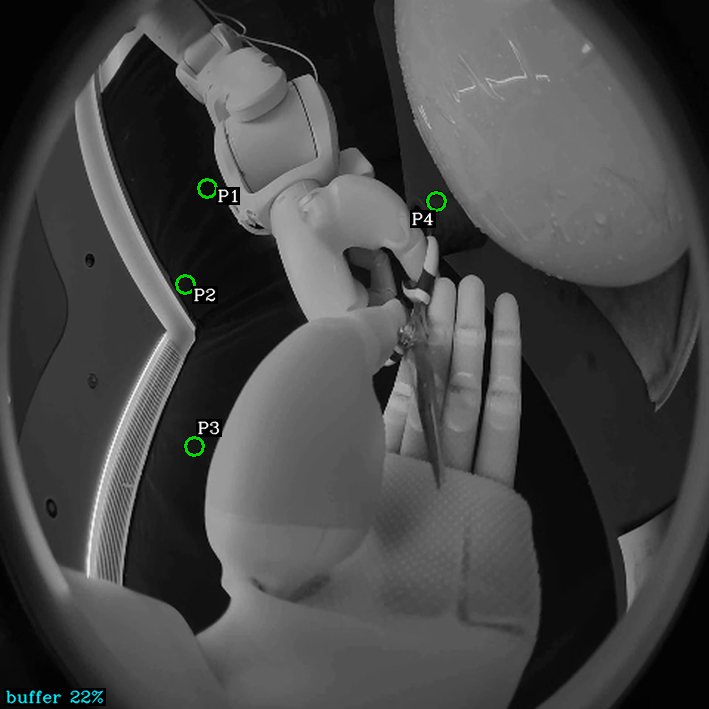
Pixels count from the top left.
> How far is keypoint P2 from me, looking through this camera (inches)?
40.3
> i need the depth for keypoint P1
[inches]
29.8
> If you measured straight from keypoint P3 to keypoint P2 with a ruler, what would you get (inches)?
34.6
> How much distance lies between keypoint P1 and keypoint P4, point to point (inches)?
45.7
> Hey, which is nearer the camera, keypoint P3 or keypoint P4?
keypoint P4
